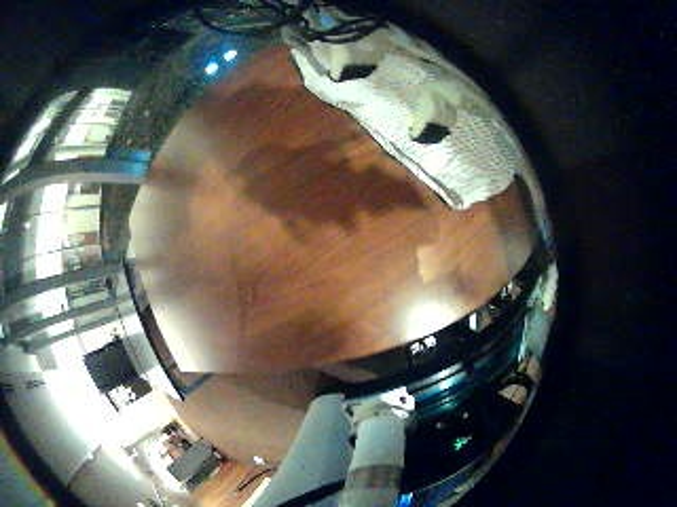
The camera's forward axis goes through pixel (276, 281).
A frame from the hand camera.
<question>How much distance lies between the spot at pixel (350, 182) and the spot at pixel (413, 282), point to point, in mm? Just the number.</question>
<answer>126</answer>
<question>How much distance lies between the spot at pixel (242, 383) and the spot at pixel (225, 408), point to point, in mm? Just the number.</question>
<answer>893</answer>
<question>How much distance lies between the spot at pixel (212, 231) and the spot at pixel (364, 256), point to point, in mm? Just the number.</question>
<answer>225</answer>
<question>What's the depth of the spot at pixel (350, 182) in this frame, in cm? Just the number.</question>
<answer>14.3</answer>
